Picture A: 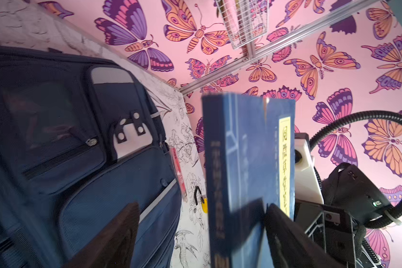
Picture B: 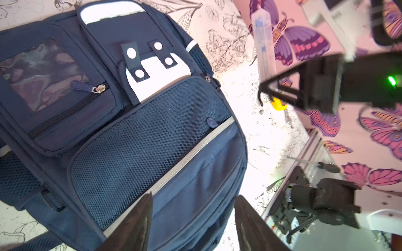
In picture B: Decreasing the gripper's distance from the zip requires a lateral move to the left.
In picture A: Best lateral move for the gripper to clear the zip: right.
